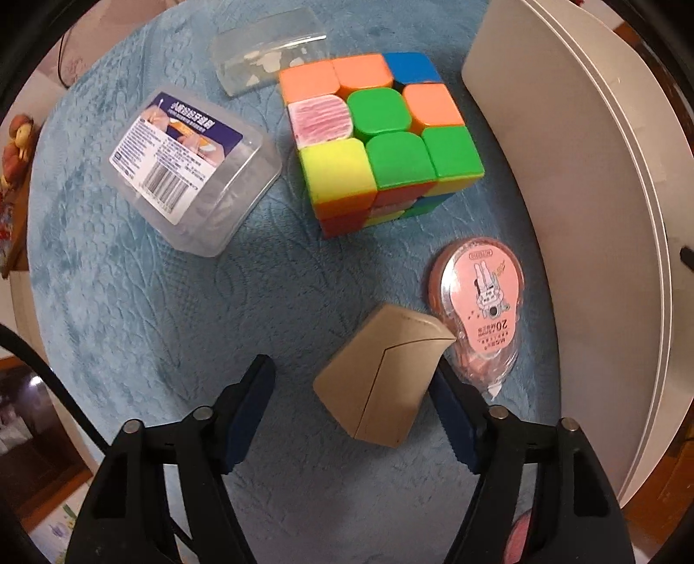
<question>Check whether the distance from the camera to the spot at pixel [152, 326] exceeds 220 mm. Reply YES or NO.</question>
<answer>NO</answer>
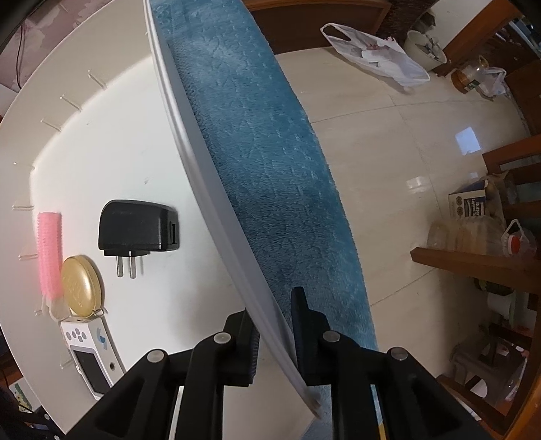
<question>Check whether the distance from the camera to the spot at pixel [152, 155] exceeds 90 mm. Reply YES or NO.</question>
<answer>YES</answer>
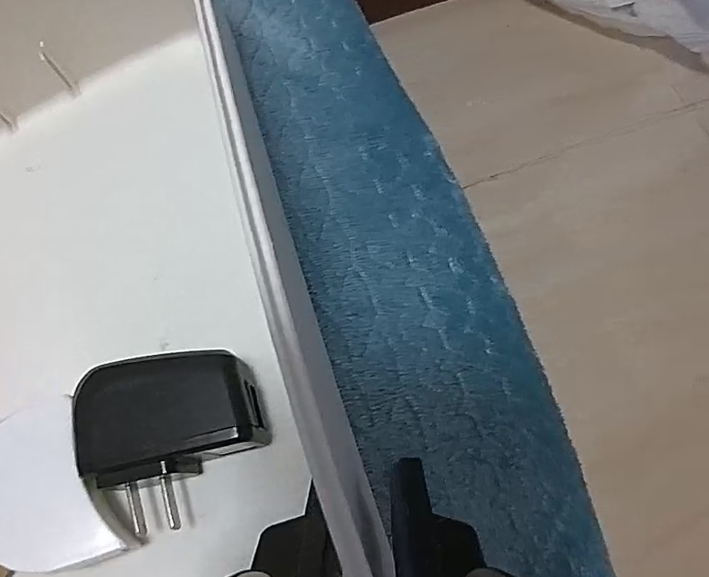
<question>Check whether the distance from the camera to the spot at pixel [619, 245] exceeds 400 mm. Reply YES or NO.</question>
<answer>YES</answer>
